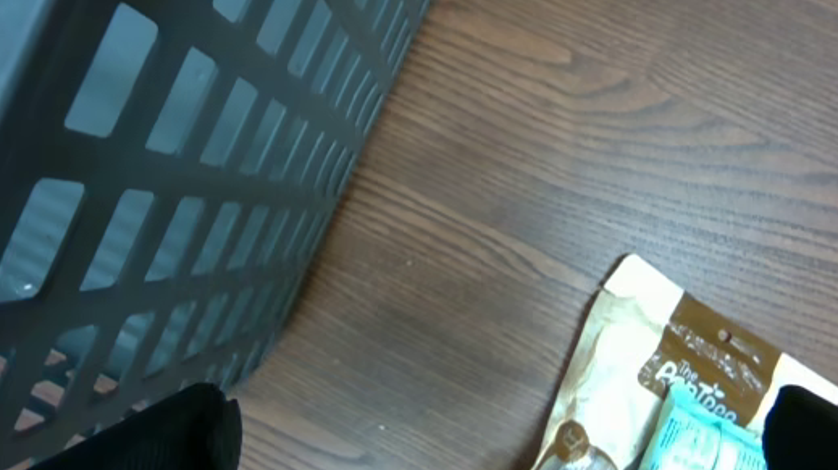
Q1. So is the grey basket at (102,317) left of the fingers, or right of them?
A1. left

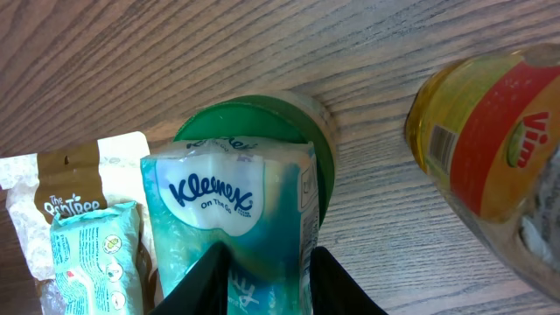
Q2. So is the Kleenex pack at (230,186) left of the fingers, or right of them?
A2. left

